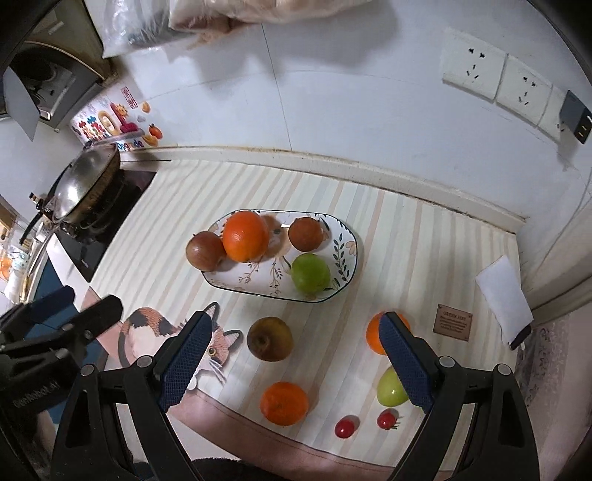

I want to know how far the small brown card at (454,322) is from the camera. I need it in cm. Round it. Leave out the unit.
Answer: 29
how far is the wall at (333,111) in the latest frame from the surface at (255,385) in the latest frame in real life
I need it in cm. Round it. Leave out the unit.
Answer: 46
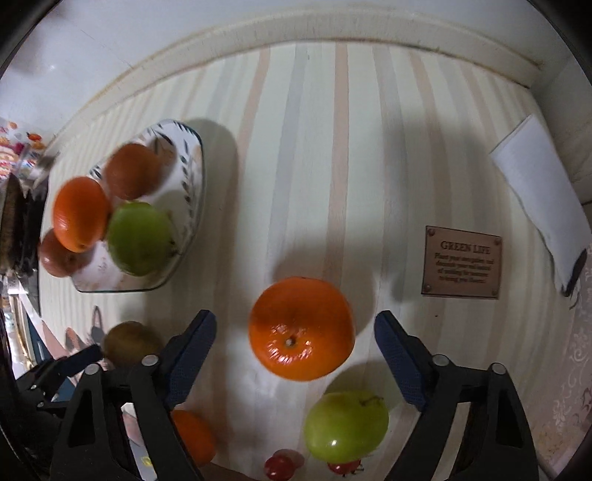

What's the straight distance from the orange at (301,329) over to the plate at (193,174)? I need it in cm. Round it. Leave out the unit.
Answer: 15
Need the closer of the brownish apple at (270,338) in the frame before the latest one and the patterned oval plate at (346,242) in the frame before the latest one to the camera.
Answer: brownish apple
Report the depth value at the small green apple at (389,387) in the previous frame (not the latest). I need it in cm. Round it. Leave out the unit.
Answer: 24
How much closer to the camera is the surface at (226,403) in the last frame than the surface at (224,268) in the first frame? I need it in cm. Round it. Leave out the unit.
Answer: 23
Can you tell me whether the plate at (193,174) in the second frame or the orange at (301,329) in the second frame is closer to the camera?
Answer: orange
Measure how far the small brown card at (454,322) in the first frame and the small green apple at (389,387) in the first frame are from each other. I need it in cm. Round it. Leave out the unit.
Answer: 16
